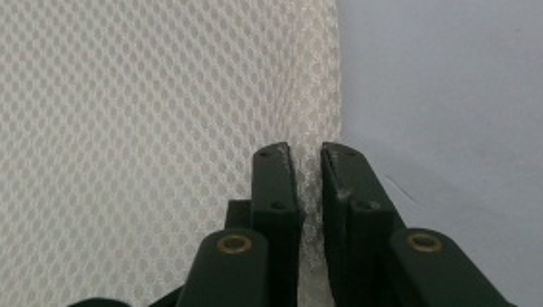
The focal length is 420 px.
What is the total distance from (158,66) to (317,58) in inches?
1.96

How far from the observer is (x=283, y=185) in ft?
0.267

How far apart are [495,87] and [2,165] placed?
14.8 cm

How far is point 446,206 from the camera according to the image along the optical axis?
0.111m

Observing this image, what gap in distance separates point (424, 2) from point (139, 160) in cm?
10.5

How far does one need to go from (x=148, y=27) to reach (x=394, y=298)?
11.3 cm

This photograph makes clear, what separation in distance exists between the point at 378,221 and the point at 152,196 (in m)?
0.062

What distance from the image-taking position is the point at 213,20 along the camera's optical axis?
0.134 meters

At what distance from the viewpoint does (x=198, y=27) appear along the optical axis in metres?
0.134

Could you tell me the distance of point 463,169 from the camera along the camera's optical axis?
0.114 meters

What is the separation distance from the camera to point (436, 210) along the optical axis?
4.37 inches

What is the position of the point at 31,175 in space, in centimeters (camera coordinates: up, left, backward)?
(-0.6, 6.9, -12.0)

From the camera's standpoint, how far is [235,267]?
0.062 m

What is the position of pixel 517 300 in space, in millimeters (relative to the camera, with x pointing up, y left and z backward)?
(-36, -60, -99)

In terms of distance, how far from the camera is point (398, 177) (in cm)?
11.6

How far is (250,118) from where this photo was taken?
0.115 m

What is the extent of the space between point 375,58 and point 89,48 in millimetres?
93

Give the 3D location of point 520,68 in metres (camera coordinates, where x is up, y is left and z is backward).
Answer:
(0.026, -0.075, -0.124)
